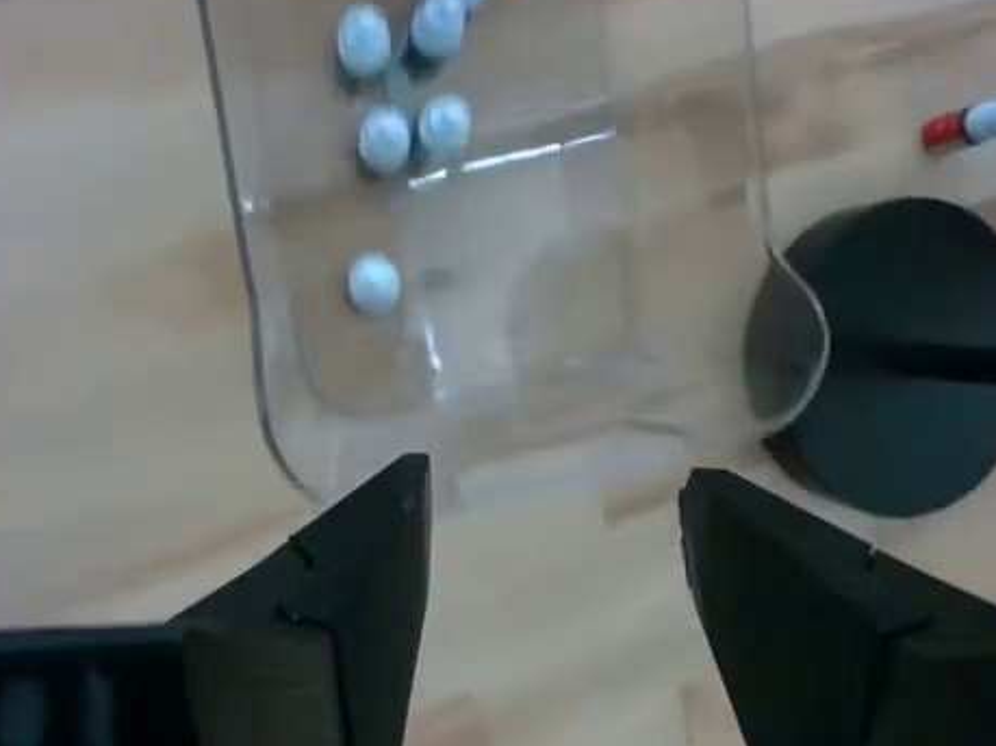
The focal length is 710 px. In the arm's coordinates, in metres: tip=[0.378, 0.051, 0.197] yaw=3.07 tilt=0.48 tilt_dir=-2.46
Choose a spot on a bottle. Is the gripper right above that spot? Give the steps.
Bottle: pixel (964, 129)
Where the gripper would land: (365, 402)
Gap right in the picture ≈ 0.276 m
Gap up in the picture ≈ 0.125 m
Picture right, in the arm's axes = (cos(yaw), sin(yaw)) = (cos(3.07), sin(3.07)) = (-0.997, 0.072)
Picture up, in the arm's axes = (-sin(yaw), cos(yaw)) = (-0.072, -0.997)
Move = gap right * picture right + gap up * picture up = 0.276 * (-0.997, 0.072) + 0.125 * (-0.072, -0.997) = (-0.284, -0.105) m
Target = tip + move = (0.378, 0.051) + (-0.284, -0.105) = (0.094, -0.054) m
Distance to move = sqrt((-0.284)^2 + (-0.105)^2) = 0.303 m
Lined up (within 0.02 m)? 0.303 >= 0.02, so no
